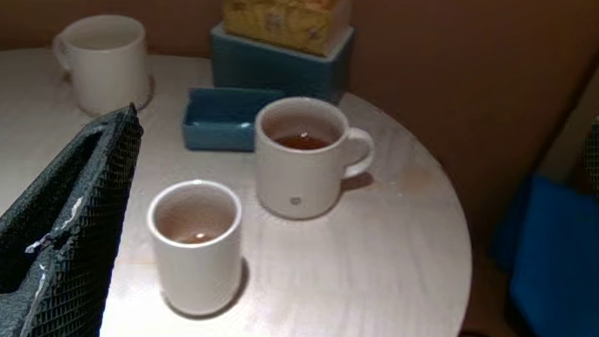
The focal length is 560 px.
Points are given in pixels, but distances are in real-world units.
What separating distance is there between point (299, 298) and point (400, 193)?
166 mm

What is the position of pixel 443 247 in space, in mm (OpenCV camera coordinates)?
(139, 76, 546)

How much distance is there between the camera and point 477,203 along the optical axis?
88.0 centimetres

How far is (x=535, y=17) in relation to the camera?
0.65 meters

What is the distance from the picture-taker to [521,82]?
0.71m

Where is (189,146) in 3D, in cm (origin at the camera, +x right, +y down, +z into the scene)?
(-12.2, -2.5, 62.9)

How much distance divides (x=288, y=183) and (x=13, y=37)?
493 millimetres

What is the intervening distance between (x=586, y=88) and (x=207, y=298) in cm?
51.4

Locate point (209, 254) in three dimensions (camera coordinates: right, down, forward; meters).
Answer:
(-0.069, 0.065, 0.440)

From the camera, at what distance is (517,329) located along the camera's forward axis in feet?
2.62

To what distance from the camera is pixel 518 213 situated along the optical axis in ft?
2.68

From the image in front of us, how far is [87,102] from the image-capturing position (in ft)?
2.23

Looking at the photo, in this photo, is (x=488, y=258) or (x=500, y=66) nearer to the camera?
(x=500, y=66)

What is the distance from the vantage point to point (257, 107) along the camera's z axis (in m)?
0.64

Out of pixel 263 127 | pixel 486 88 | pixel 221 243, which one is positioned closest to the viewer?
pixel 221 243

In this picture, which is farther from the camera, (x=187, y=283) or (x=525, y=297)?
(x=525, y=297)

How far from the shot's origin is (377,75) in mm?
738

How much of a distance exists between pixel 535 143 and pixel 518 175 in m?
0.07

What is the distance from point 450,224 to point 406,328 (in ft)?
0.42

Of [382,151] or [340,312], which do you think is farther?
[382,151]

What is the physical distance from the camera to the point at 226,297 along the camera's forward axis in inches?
19.41

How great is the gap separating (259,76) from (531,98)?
13.90 inches

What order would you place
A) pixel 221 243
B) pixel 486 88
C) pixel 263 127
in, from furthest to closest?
1. pixel 486 88
2. pixel 263 127
3. pixel 221 243
